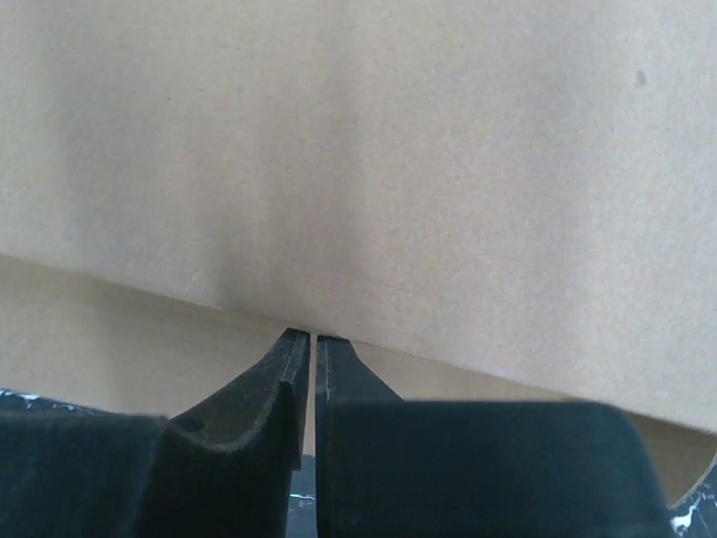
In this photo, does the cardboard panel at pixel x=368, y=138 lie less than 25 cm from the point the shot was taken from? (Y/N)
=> Y.
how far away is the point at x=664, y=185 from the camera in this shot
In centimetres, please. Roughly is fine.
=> 12 cm.
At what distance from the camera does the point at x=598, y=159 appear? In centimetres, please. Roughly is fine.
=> 12 cm.
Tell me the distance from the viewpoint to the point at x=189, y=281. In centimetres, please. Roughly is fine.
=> 12 cm.
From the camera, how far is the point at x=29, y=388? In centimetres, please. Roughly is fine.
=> 17 cm.
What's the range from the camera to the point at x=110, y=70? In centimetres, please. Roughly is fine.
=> 11 cm.
